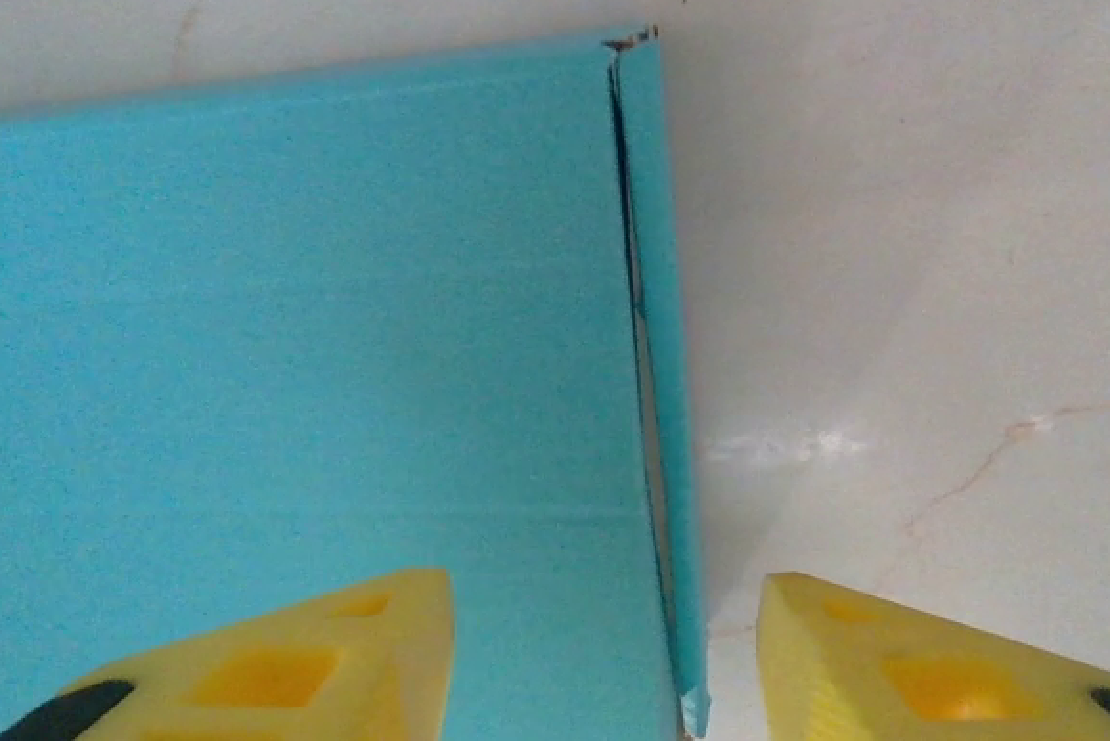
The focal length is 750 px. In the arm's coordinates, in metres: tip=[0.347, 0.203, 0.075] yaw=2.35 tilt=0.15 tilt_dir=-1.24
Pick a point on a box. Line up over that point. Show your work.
Box: at (333, 328)
Where the gripper would land: (636, 441)
Error right in the image ≈ -0.053 m
Error up in the image ≈ 0.017 m
Image right, in the arm's axes = (cos(yaw), sin(yaw)) = (cos(2.35), sin(2.35)) = (-0.703, 0.711)
Image up, in the arm's axes = (-sin(yaw), cos(yaw)) = (-0.711, -0.703)
Move = error right * image right + error up * image up = -0.053 * (-0.703, 0.711) + 0.017 * (-0.711, -0.703) = (0.025, -0.050) m
Goal = tip + move = (0.347, 0.203) + (0.025, -0.050) = (0.372, 0.153) m
Length of the move = sqrt(0.025^2 + (-0.050)^2) = 0.056 m
Lined up already (within 0.02 m)? 0.056 >= 0.02, so no
